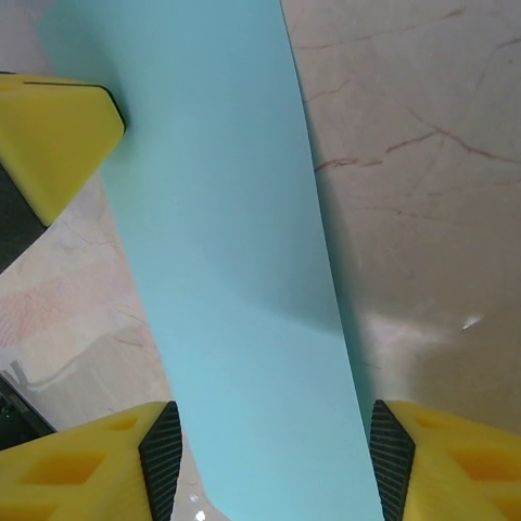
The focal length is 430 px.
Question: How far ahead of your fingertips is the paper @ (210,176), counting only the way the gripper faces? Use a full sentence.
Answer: The gripper's remaining advance to be level with the paper @ (210,176) is 1.8 in.

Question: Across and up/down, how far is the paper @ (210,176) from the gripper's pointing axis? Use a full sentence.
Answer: To center the paper @ (210,176) on the tool axis, the gripper moves 0.7 in to the left and 1.7 in up.

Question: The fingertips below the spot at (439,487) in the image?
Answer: No.

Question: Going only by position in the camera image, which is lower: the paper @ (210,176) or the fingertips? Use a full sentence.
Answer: In the camera image, the fingertips appear lower than the paper @ (210,176).

